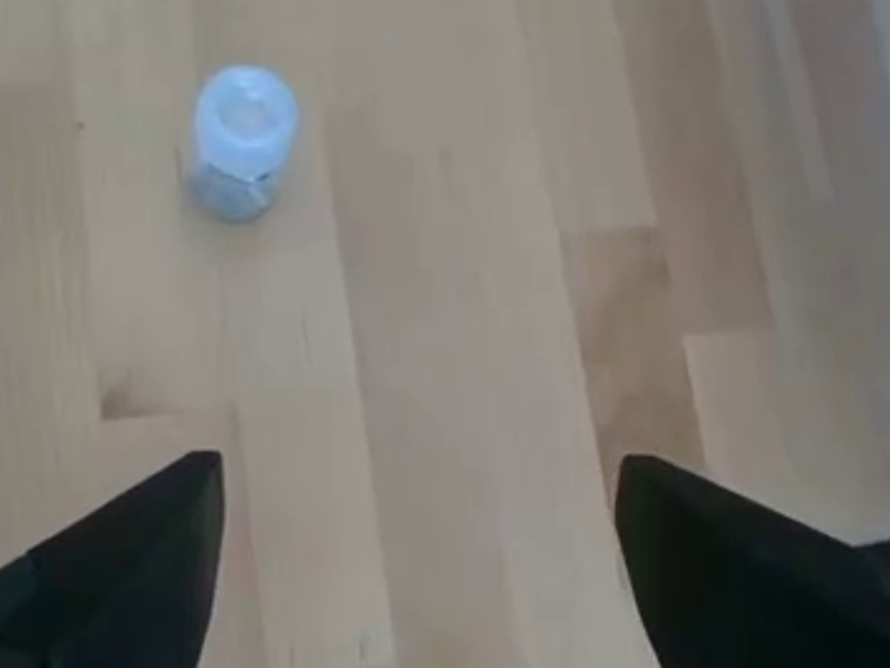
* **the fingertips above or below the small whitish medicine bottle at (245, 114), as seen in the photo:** below
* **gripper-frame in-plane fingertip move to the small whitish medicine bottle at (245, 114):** 4.5 cm left, 3.5 cm up
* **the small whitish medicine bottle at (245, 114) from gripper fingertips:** 18.4 cm
